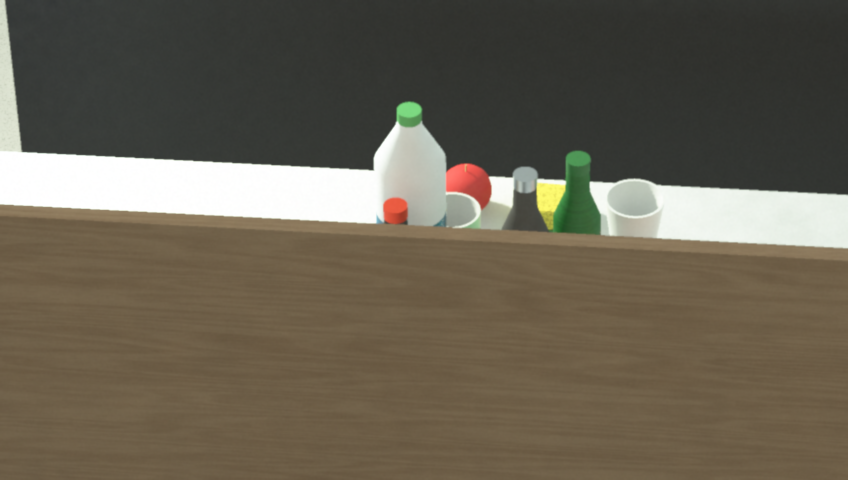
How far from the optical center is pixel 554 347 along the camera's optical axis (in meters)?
3.83

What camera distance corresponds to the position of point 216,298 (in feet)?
12.58

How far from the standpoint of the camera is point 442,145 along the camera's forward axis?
5123 mm

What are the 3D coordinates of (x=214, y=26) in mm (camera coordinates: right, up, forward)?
(-293, 299, 5024)

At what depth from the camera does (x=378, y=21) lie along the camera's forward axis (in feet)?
16.37

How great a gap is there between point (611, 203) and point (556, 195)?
9.1 centimetres

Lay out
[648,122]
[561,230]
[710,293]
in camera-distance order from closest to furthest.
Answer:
1. [710,293]
2. [561,230]
3. [648,122]

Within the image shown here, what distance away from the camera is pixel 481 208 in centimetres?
469.0

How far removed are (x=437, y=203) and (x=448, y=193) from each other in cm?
15.6

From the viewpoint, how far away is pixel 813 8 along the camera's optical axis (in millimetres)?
4904

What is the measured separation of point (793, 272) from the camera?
3733mm

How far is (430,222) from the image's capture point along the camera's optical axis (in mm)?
4448

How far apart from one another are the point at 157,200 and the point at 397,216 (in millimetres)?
499

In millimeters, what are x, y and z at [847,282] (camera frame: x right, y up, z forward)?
(440, -44, 3735)

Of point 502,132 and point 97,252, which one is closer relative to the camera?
point 97,252

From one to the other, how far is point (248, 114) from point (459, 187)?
551 millimetres

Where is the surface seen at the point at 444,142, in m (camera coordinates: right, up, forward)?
(0.029, 0.139, 5.119)

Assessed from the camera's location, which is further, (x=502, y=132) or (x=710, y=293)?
(x=502, y=132)

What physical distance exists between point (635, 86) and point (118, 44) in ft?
2.39

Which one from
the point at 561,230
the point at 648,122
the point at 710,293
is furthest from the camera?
the point at 648,122

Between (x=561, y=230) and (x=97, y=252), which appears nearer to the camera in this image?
(x=97, y=252)

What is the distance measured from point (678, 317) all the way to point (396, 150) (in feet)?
2.31

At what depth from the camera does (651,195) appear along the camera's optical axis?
15.175 ft
